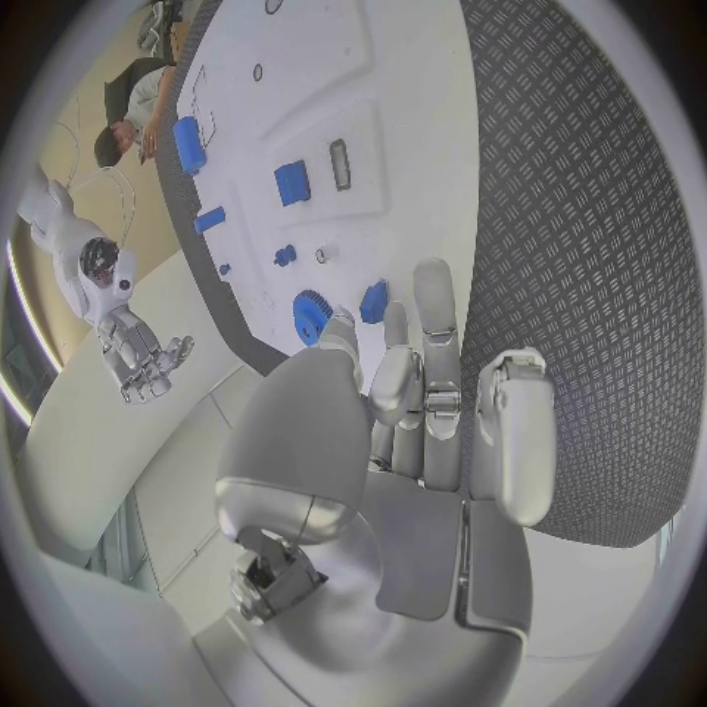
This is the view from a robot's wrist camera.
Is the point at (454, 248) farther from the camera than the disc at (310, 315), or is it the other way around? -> disc at (310, 315)
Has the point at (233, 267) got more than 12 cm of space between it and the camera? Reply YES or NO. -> YES.
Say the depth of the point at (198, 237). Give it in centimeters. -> 31.0
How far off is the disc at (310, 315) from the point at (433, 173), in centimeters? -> 14.1
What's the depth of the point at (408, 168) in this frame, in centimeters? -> 8.0
